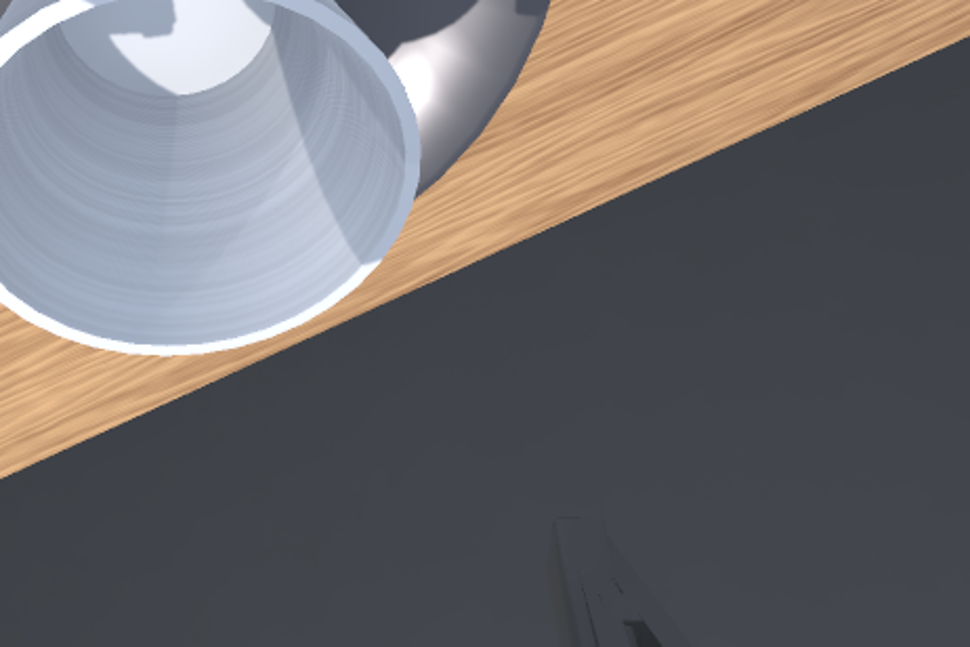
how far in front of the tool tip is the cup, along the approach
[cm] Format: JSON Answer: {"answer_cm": 12.5}
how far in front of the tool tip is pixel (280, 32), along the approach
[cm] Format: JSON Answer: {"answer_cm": 13.8}
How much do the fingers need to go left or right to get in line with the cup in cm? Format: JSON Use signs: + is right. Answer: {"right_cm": -3.5}
